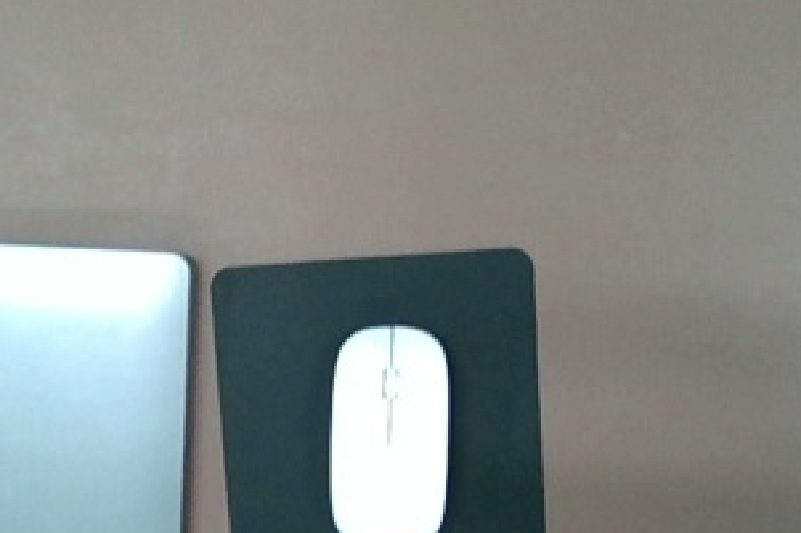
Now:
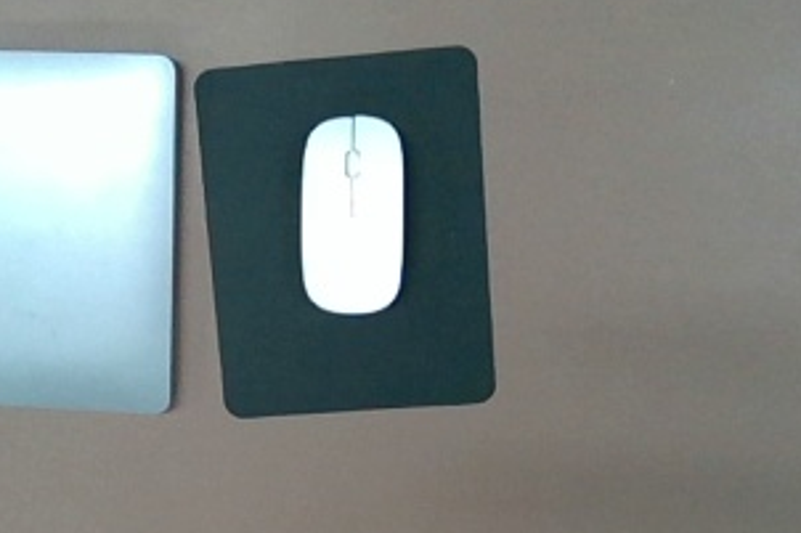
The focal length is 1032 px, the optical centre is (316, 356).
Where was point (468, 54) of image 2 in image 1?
[523, 257]
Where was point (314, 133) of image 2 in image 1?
[347, 344]
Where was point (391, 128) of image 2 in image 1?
[434, 341]
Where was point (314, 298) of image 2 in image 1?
[343, 529]
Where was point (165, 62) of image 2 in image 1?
[178, 260]
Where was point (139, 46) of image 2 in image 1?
[148, 240]
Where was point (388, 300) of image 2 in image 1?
out of view
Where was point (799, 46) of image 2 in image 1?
out of view
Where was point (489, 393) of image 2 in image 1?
out of view
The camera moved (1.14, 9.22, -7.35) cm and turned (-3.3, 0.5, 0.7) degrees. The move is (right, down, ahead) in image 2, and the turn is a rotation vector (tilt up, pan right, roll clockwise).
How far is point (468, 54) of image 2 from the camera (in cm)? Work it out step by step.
In image 1: (523, 257)
Lens distortion: small
Without the rotation = (523, 257) rotated by (3.3, -0.5, -0.7) degrees = (514, 194)
Parallax in y = 194 - 54 = 140 px
Pixels from centre = 194 - 356 = -162 px
Depth = (focal length · move down - pixels from centre · move ahead) / parallax = (1032 · 9.22 - (-162) · (-7.35)) / 140 = (9515.04 - 1190.7) / 140 = 8324.34 / 140 = 59.5 cm
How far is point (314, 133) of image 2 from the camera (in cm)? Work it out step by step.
In image 1: (347, 344)
Lens distortion: small
Without the rotation = (347, 344) rotated by (3.3, -0.5, -0.7) degrees = (338, 284)
Parallax in y = 284 - 133 = 151 px
Pixels from centre = 284 - 356 = -72 px
Depth = (focal length · move down - pixels from centre · move ahead) / parallax = (1032 · 9.22 - (-72) · (-7.35)) / 151 = (9515.04 - 529.2) / 151 = 8985.84 / 151 = 59.5 cm
